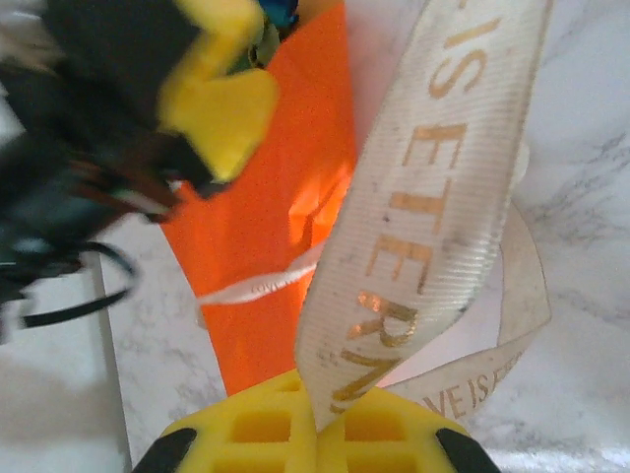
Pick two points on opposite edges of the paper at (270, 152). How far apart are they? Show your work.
True size: about 34.7 cm
Opposite edges: (212, 345), (310, 22)
Size in the image = sqrt((310 - 212)^2 + (345 - 22)^2) = 338 px
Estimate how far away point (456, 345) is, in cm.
31.2
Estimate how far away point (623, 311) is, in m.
0.244
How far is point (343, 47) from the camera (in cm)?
32.8
